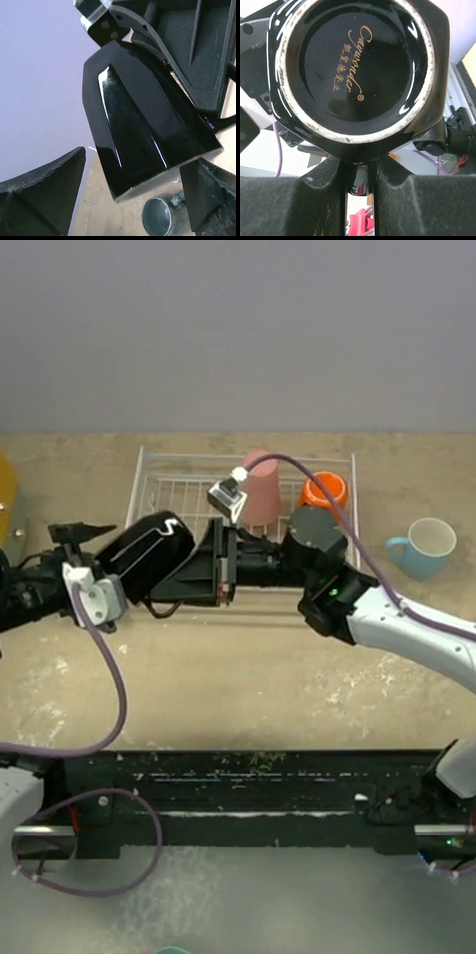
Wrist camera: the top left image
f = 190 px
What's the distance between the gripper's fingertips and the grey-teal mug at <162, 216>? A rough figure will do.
38 cm.
